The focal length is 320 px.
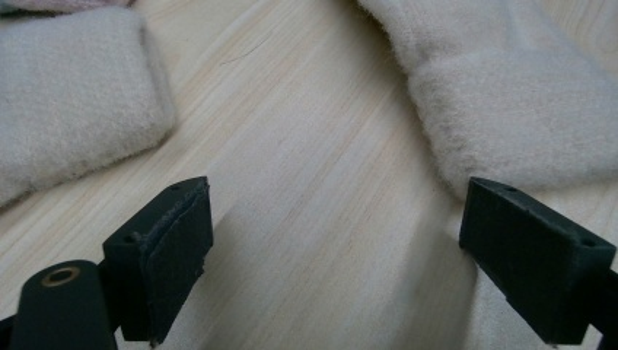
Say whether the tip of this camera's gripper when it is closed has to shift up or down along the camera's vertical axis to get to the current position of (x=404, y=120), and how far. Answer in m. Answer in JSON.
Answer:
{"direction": "up", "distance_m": 0.030}

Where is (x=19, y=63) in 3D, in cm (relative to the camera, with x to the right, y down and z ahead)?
(-11.0, -4.2, 11.9)

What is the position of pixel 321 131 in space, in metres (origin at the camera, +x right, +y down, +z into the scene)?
(0.005, -0.017, 0.125)

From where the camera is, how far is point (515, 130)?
10.4 centimetres

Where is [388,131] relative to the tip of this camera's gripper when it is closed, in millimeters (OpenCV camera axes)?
(22, -25, 11)

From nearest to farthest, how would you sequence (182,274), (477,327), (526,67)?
(182,274)
(477,327)
(526,67)

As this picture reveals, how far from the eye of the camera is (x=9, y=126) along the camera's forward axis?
0.109m

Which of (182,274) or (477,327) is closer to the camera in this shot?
(182,274)

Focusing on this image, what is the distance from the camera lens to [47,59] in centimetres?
12.0

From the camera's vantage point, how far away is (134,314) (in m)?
0.061

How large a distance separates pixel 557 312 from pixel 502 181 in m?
0.047

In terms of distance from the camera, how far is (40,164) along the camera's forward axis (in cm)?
11.0

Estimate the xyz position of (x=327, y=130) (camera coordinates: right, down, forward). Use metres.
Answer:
(0.007, -0.018, 0.125)

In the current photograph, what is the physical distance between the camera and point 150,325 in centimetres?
6.1

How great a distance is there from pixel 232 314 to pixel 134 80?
3.59 inches

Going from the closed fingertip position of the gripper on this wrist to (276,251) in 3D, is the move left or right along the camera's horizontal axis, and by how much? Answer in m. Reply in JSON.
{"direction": "left", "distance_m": 0.020}

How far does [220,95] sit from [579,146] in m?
0.133

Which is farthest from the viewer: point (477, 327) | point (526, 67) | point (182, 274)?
point (526, 67)

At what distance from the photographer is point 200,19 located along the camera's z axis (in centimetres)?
15.5

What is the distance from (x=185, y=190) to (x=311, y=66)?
8.6 cm

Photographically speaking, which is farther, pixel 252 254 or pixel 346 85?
pixel 346 85

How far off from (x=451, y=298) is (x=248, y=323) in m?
0.062

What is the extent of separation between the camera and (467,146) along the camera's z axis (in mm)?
102

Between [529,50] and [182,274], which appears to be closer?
[182,274]

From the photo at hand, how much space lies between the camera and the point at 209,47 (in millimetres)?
146

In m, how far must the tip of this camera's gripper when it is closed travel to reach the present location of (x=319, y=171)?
0.011

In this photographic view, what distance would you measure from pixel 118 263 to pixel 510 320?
4.18 inches
